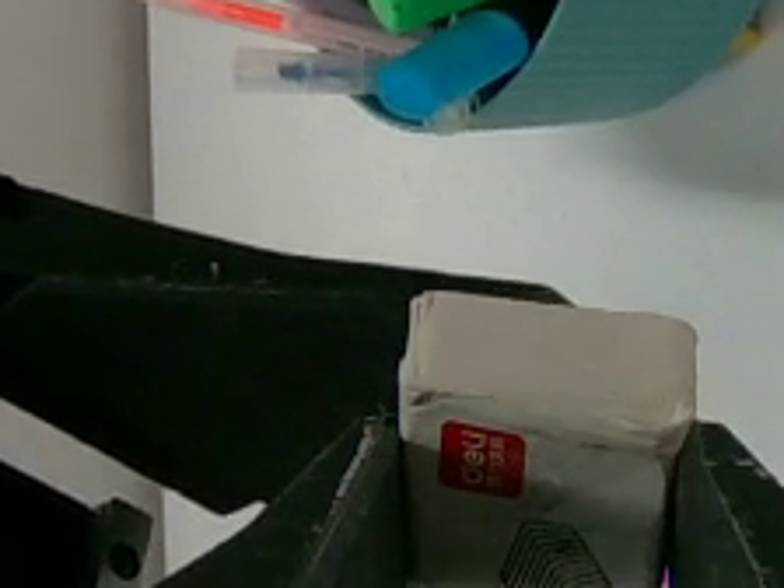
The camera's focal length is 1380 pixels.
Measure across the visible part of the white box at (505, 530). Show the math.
True span ~ 2.0 cm
Edge pixels: (411, 520), (661, 548)
Apparent span = sqrt((661 - 411)**2 + (548 - 520)**2) = 252 px
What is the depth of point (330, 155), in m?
0.606
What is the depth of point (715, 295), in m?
0.437
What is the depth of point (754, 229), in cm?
42.3
